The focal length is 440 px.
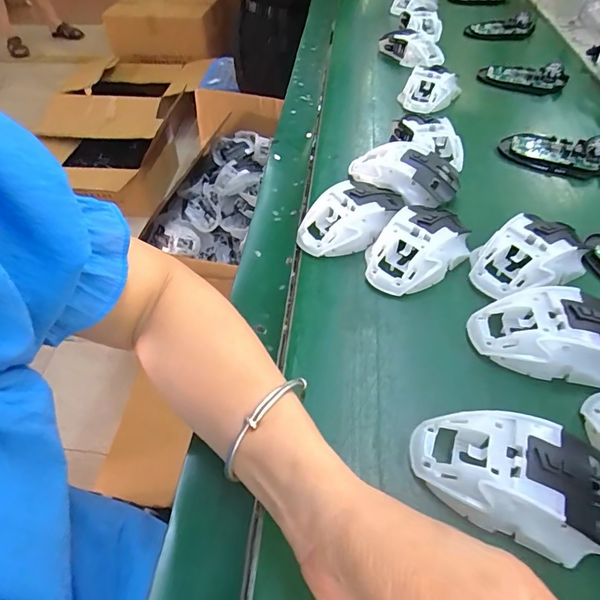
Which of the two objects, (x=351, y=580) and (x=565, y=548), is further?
(x=565, y=548)

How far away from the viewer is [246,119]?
1024 millimetres

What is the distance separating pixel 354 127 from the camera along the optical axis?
0.578 metres

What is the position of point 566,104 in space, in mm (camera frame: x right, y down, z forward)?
(362, -268, 601)

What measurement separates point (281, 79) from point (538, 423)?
3.641 ft

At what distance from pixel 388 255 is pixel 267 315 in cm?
11.9

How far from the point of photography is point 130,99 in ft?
5.656

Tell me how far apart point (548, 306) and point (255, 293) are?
0.225 meters

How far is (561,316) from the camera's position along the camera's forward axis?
0.323m

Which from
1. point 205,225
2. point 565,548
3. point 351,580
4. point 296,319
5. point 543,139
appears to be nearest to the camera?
point 351,580

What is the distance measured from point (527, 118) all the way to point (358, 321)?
0.402m

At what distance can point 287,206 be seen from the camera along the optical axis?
1.489 feet

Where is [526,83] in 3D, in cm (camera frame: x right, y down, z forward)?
(32.3, -31.2, 62.7)

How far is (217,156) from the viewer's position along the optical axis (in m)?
1.023

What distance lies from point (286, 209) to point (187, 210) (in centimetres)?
56.2

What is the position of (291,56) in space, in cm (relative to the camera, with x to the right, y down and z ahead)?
(-2.3, -63.5, 109.6)

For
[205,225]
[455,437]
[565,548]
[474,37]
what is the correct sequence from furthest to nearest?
[205,225]
[474,37]
[455,437]
[565,548]

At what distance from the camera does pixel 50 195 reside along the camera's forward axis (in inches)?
7.76

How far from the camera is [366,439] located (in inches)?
11.84

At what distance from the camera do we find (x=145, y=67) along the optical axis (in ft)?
6.273

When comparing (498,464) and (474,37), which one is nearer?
(498,464)

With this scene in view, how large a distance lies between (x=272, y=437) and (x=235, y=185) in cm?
77.6

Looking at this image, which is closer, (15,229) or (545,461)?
(15,229)
